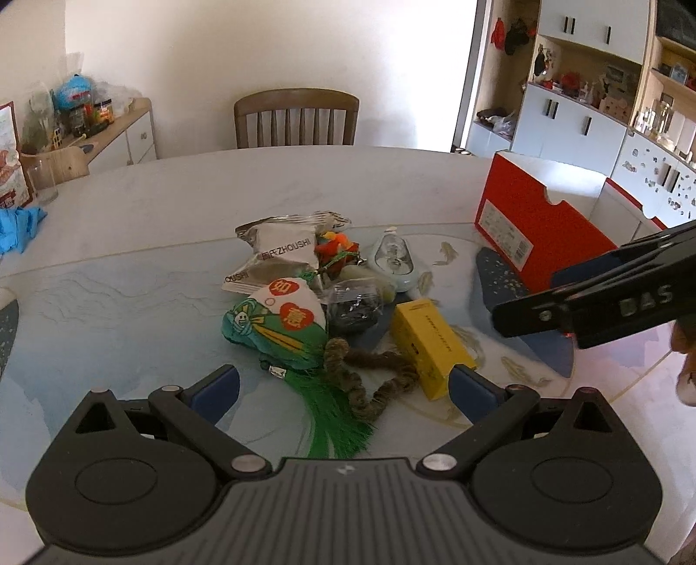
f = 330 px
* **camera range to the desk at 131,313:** 250 mm
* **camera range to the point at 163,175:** 463 mm
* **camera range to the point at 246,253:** 326 mm
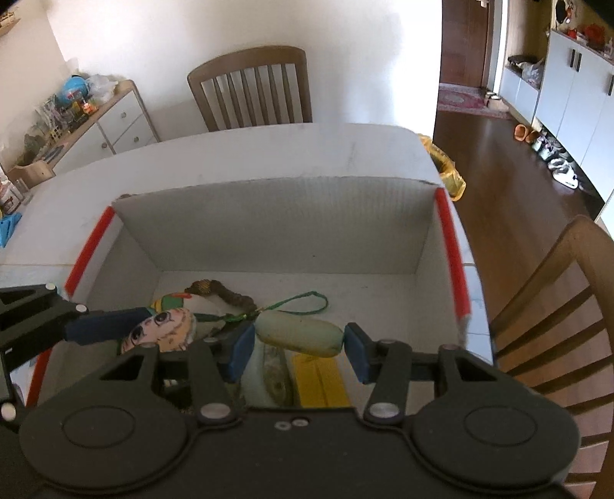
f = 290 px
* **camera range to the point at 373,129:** 408 mm
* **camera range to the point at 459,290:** 129 mm
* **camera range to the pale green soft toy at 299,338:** 137 mm
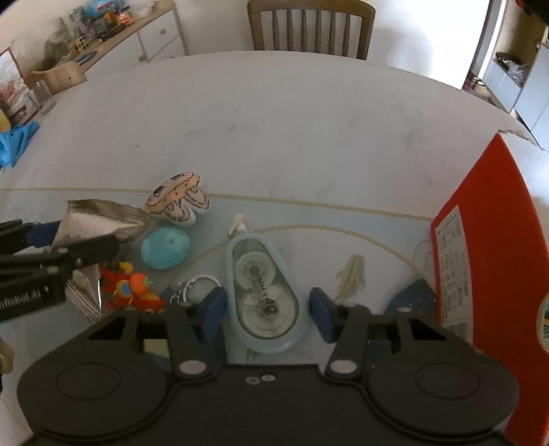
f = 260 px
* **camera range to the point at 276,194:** 209 mm
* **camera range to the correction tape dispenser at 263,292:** 142 mm
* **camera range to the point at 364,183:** 210 mm
